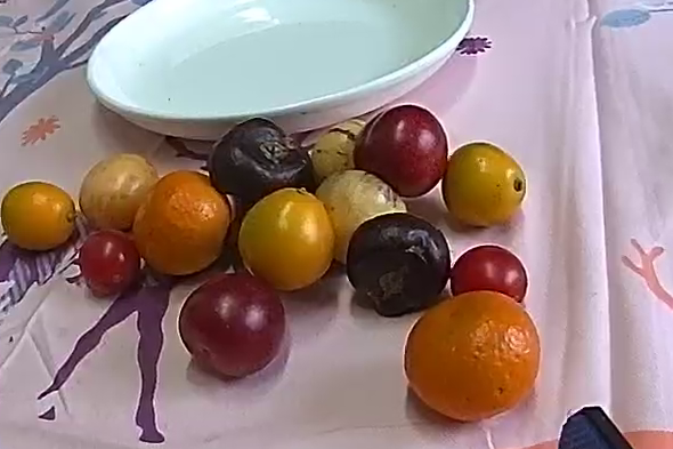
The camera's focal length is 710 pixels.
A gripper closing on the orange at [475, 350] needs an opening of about 0.05 m.
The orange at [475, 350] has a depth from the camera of 0.22 m.
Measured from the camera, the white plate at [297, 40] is 0.49 m away.
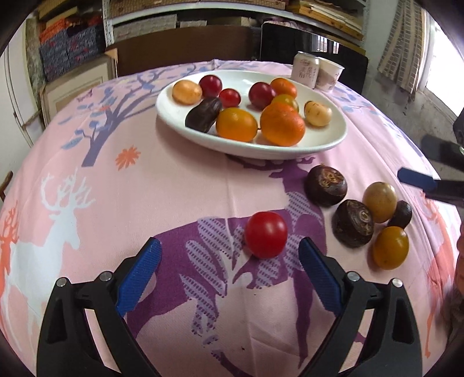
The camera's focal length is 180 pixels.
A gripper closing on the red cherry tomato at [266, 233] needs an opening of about 0.03 m.
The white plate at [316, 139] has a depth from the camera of 0.19 m.
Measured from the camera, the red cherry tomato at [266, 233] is 0.10 m away.
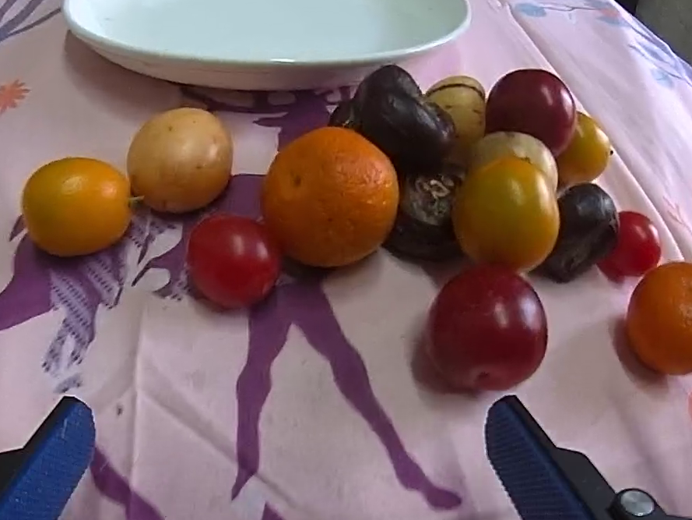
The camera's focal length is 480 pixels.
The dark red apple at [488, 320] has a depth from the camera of 0.13 m.
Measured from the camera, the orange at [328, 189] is 0.14 m away.
